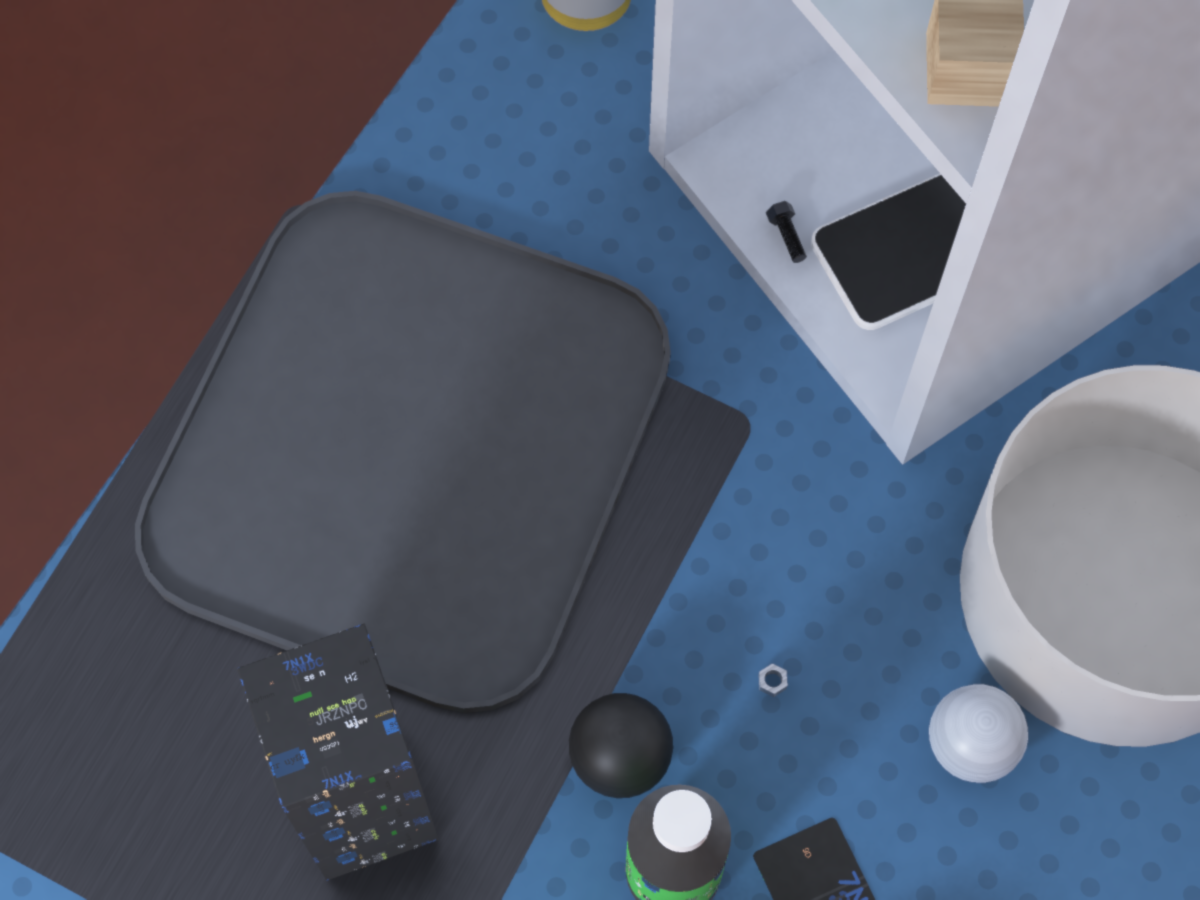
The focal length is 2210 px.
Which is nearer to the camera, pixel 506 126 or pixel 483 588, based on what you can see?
pixel 483 588

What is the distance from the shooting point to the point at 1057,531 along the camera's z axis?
1.357m

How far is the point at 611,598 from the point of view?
4.410 ft

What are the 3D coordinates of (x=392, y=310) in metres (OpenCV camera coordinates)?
(-0.133, -0.089, 1.411)

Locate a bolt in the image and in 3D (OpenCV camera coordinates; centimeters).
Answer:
(787, 229), at (11.9, -14.0, 140.6)

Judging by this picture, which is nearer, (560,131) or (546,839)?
(546,839)

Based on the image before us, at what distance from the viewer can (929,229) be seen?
1409 mm

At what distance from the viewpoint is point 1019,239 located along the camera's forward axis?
1128 mm

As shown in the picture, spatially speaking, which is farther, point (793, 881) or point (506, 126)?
point (506, 126)

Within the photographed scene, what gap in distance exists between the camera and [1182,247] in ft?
4.479

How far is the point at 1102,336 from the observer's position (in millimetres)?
1409

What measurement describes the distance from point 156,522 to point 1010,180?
0.591 meters

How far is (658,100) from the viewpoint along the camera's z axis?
1.386 meters

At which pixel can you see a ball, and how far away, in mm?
[978,733], 1257 mm

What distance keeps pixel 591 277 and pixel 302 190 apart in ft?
2.825

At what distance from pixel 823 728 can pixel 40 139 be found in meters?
1.250

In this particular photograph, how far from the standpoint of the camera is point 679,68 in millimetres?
1344

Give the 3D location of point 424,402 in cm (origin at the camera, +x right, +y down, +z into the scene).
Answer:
(-11.0, -3.0, 138.8)

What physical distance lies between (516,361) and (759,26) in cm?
25.8
